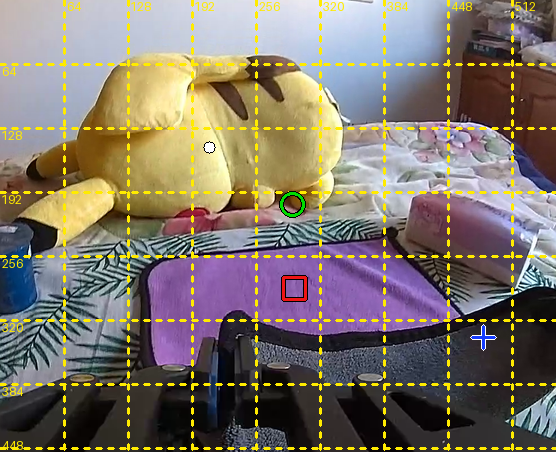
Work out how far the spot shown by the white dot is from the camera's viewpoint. 0.551 metres
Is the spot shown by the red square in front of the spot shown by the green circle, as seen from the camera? yes
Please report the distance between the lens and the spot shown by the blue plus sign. 0.226 metres
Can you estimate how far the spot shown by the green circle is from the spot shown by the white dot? 0.164 metres
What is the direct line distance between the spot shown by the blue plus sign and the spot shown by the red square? 0.201 metres
